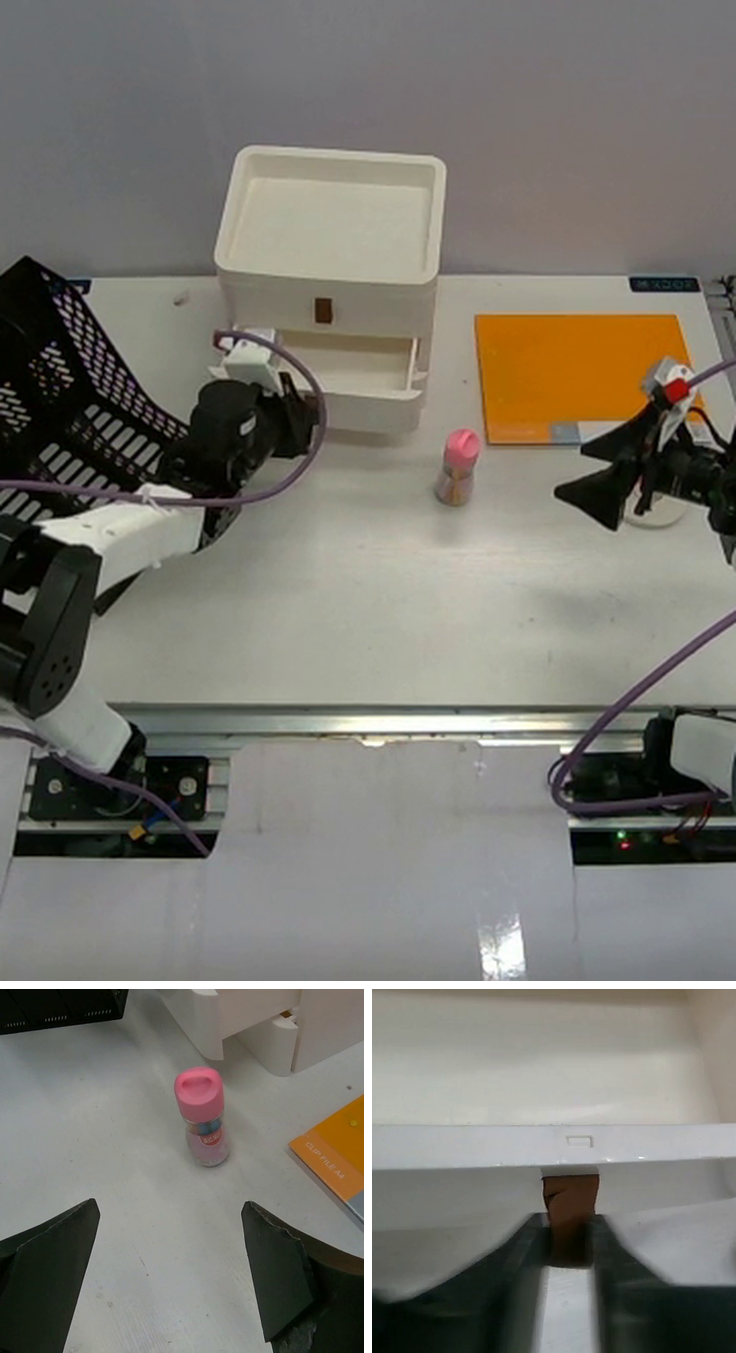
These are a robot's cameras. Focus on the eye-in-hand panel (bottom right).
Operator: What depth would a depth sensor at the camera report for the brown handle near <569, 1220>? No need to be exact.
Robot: approximately 5 inches
